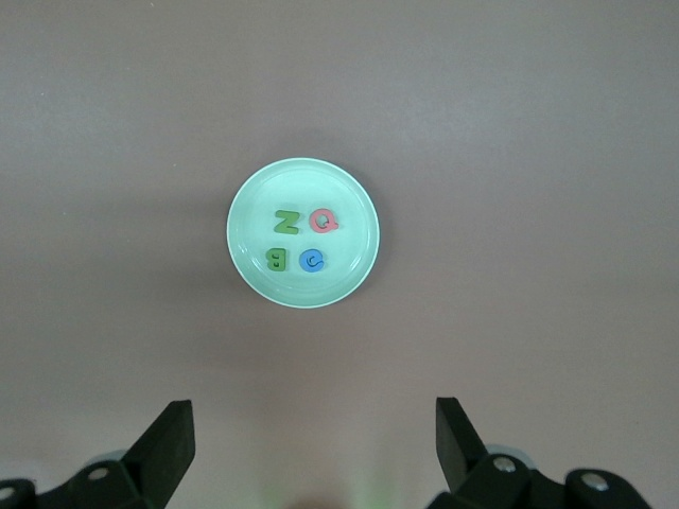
Input: If I'm looking through this camera, how far away is the point at (490, 203)?
A. 4.9 inches
B. 44.3 inches
C. 10.1 inches
D. 21.2 inches
Output: D. 21.2 inches
Input: The point at (575, 251) is less than 30 inches from camera, true?
A. Yes
B. No
Output: A. Yes
Input: what depth is the point at (116, 118) at
A. 56.1 inches
B. 34.2 inches
C. 20.8 inches
D. 12.7 inches
Output: C. 20.8 inches
Input: Quick one: depth of the point at (80, 135)?
A. 21.1 inches
B. 31.9 inches
C. 13.9 inches
Output: A. 21.1 inches
Input: Camera-to-point at (524, 339) range?
A. 47.7 inches
B. 22.9 inches
Output: B. 22.9 inches
Input: Give me the depth of the point at (490, 333).
A. 22.9 inches
B. 6.7 inches
C. 15.2 inches
D. 10.1 inches
Output: A. 22.9 inches
